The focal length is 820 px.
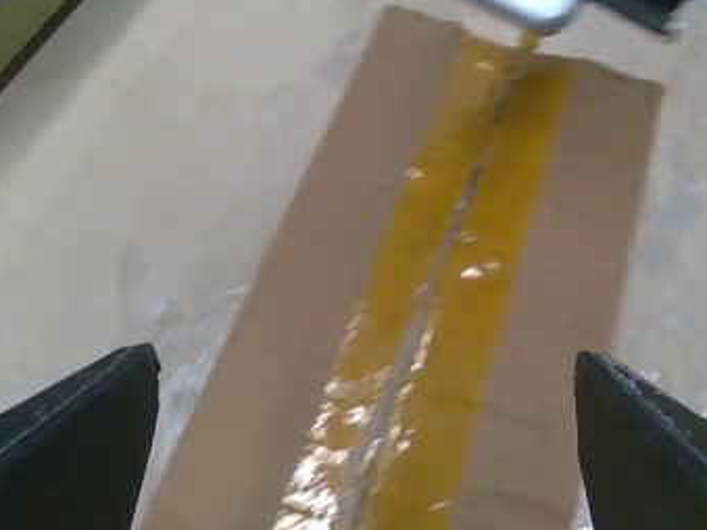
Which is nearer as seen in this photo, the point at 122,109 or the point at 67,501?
the point at 67,501

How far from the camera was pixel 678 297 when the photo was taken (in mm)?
406

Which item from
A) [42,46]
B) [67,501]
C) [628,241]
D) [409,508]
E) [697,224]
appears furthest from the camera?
[42,46]

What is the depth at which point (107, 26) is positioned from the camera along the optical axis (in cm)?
48.3

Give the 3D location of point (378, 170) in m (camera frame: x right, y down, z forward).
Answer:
(0.009, -0.032, 0.270)

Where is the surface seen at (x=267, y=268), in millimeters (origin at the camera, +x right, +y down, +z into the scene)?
(-26, 1, 251)

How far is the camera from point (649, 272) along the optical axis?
1.353 feet

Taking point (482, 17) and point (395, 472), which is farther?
point (482, 17)

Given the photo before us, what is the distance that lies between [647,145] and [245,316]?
150 mm

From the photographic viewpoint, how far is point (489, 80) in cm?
28.9

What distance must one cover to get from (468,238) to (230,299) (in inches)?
6.89

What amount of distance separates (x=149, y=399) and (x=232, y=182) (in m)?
0.295

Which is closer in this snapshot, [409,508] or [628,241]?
[409,508]

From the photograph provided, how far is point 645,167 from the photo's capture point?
272 millimetres

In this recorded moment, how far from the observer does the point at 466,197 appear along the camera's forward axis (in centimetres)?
26.5

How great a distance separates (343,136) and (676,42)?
1.012 ft

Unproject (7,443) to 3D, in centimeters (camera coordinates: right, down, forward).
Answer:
(-4.2, 2.1, 10.1)

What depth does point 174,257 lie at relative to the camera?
412 mm

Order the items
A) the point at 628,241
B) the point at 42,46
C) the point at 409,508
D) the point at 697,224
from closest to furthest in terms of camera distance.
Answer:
the point at 409,508 < the point at 628,241 < the point at 697,224 < the point at 42,46

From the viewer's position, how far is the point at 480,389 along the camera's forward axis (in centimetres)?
23.5

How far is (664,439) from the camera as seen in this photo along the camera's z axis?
9.9 cm

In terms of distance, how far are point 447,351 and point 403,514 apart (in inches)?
1.92

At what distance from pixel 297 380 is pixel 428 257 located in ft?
0.185
